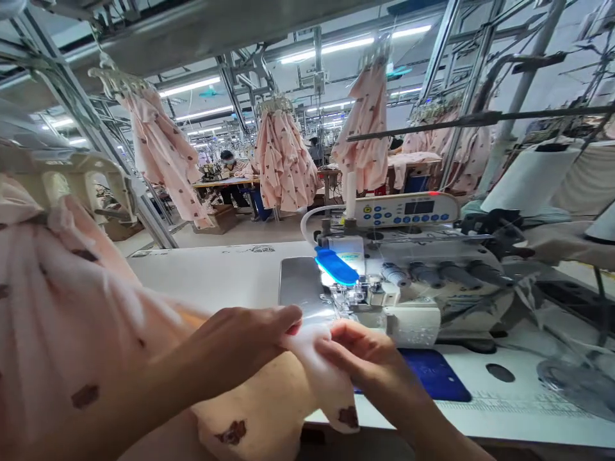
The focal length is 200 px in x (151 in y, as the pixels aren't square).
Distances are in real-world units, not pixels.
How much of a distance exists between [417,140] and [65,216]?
3.132 m

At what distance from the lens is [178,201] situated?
1.232 metres

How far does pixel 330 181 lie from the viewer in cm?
238.4

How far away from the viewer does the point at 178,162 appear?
1.066m

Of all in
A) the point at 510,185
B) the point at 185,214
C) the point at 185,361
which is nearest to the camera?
the point at 185,361

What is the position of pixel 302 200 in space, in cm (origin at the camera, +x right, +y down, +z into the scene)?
(-6.3, -40.9, 210.3)

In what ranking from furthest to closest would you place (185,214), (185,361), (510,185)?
(185,214) > (510,185) > (185,361)

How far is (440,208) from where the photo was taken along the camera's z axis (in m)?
0.349

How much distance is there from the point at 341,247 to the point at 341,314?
132 millimetres

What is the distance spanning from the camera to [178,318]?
20.3cm

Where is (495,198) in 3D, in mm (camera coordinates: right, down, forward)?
(394, -94, 531)

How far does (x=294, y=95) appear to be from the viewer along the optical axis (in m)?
2.698

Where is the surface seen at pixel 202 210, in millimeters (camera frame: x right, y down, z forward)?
(-788, -202, 1376)

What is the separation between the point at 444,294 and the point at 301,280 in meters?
0.204

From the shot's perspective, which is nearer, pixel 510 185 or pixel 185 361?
pixel 185 361

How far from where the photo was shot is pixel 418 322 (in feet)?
1.062

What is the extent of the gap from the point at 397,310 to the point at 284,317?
20.3cm

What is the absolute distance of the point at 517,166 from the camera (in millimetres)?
481

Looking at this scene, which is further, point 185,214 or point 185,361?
point 185,214

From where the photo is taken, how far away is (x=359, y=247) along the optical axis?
28.8 cm

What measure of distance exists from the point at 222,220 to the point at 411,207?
215.1 centimetres

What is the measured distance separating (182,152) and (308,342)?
1426 millimetres

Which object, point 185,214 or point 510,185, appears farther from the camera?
point 185,214
